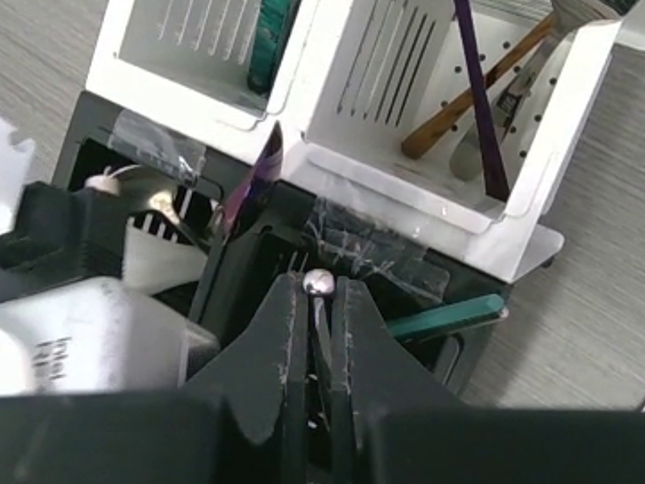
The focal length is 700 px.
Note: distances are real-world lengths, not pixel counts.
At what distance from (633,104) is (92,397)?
1.066ft

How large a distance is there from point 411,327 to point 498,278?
0.033 metres

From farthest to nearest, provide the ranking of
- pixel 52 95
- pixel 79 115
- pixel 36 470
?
pixel 52 95 → pixel 79 115 → pixel 36 470

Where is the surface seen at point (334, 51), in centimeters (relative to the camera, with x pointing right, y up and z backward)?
(0.4, 6.5, -23.6)

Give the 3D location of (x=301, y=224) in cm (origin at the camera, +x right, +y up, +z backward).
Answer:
(-0.7, 0.6, -24.3)

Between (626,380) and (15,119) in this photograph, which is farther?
(15,119)

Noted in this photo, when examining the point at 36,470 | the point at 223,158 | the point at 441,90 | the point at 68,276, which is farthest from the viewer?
the point at 441,90

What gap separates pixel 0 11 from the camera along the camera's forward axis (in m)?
0.482

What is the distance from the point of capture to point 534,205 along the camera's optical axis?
21.3cm

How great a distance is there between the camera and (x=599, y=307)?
12.84 inches

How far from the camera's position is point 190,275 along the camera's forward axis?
28.0 cm

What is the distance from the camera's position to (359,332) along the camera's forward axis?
112mm

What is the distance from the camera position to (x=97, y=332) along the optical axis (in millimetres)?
92

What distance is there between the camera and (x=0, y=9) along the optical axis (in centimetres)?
48.1

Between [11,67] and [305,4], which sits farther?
[11,67]

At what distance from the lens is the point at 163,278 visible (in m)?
0.270

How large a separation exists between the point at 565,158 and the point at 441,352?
75 millimetres

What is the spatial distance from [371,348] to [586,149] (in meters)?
0.256

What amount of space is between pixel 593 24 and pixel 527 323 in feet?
0.577

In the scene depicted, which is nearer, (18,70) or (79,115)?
(79,115)

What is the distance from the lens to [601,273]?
1.065 ft

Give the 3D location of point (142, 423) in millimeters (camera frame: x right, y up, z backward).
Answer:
(-10, -10, -39)
